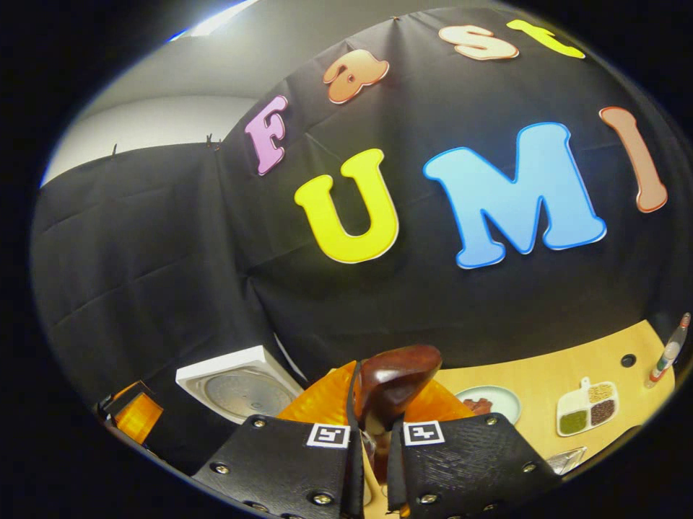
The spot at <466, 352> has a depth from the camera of five hundred twelve millimetres.
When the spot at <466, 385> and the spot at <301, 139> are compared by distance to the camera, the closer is the spot at <466, 385>.
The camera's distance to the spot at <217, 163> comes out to seven hundred eighty-six millimetres.
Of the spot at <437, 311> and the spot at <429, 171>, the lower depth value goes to the spot at <429, 171>.
